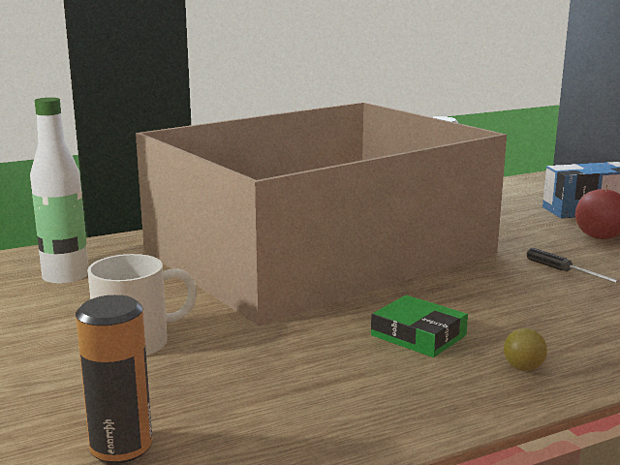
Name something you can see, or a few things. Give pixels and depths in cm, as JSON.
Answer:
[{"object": "bottle", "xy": [57, 200], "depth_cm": 101.2}, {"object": "screwdriver", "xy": [559, 263], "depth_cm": 108.4}, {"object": "box", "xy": [576, 184], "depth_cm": 128.3}, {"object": "ball", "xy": [525, 349], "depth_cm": 81.0}]

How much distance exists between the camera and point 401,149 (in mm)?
1266

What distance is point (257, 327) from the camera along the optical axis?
0.926 m

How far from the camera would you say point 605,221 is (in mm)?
1168

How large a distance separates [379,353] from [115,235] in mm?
520

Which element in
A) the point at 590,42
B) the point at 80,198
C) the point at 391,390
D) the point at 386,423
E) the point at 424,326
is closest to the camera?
the point at 386,423

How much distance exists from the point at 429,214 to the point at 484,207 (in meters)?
0.104

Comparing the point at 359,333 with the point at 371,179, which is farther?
the point at 371,179

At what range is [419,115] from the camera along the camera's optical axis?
121.8cm

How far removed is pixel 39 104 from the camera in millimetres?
988

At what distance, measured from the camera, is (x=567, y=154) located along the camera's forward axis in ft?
5.099

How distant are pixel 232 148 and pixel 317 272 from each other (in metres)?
0.313

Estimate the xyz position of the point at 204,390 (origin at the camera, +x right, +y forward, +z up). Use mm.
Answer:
(-102, 795, -154)

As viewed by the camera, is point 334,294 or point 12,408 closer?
point 12,408

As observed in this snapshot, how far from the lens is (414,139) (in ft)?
4.063

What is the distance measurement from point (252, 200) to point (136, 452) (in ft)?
1.018

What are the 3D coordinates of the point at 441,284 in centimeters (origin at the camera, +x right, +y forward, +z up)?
(16.8, 104.5, -6.6)

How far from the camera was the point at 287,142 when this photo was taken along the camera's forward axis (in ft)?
4.100
